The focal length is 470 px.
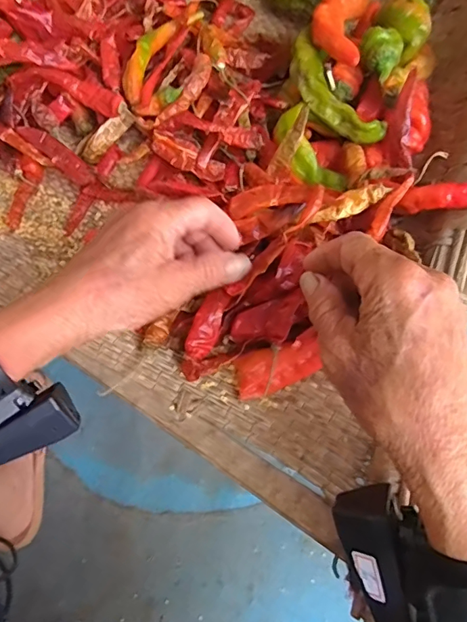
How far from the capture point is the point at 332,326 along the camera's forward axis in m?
0.234

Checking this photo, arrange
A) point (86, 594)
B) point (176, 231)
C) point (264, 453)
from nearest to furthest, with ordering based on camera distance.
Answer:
point (176, 231) → point (264, 453) → point (86, 594)

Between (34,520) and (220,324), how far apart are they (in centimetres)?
49.7

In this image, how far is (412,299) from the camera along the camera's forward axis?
20.8 cm

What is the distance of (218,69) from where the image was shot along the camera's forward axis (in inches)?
16.56

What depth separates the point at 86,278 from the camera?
0.848ft

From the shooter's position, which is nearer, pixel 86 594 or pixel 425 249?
pixel 425 249

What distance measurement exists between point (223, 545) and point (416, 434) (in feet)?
1.809

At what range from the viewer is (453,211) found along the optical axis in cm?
33.0

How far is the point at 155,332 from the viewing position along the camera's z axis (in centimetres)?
34.1

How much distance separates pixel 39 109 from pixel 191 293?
256 millimetres

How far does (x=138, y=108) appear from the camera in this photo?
1.327 ft

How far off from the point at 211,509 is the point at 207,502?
0.036 feet

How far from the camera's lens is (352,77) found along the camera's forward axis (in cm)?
39.3

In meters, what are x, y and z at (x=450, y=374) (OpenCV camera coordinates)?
(0.093, 0.027, 0.203)

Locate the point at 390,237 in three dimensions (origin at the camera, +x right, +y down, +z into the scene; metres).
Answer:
(0.112, -0.052, 0.337)

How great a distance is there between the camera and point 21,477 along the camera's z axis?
622mm

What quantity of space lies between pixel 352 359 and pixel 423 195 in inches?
6.68

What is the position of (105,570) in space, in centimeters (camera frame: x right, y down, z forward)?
(-17.9, 36.3, 65.9)

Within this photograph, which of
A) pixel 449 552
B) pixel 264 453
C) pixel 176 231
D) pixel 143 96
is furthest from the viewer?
pixel 143 96

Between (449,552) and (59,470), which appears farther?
(59,470)

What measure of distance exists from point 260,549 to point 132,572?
0.180 m
